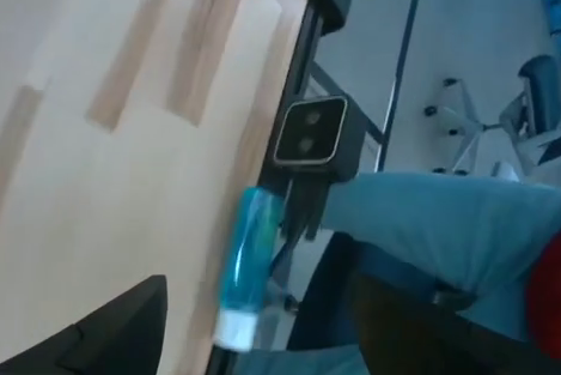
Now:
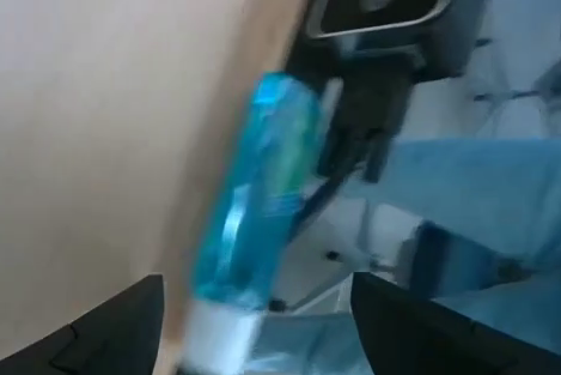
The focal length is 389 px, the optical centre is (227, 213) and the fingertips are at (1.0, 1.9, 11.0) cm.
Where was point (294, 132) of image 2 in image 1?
[266, 216]
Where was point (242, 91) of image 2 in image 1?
[240, 190]
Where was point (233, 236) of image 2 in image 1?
[236, 274]
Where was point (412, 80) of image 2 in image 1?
[328, 184]
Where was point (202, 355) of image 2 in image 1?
[226, 337]
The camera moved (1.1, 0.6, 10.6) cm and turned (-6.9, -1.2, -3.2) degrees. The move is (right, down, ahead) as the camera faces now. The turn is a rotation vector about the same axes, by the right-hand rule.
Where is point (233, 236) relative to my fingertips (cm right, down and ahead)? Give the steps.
Match in image 1: (236, 274)
Lens distortion: small
Without the rotation = (236, 274) rotated by (6.9, 1.2, 3.2) degrees = (242, 227)
Parallax in x = 242 − 233 = 9 px, too small to triangulate
Depth ≈ 11.4 cm
Right of the camera = (x − centre x) × depth / focal length = (233 − 227) × 11.4 / 389 = 0.2 cm
Down from the camera = (y − centre y) × depth / focal length = (236 − 213) × 11.4 / 389 = 0.7 cm
Offset = (right, down, depth) − fingertips = (0.2, 0.7, 11.4) − (1.0, 1.9, 11.0) = (-0.8, -1.2, 0.4) cm
Would closing now pinch that exact spot? maybe
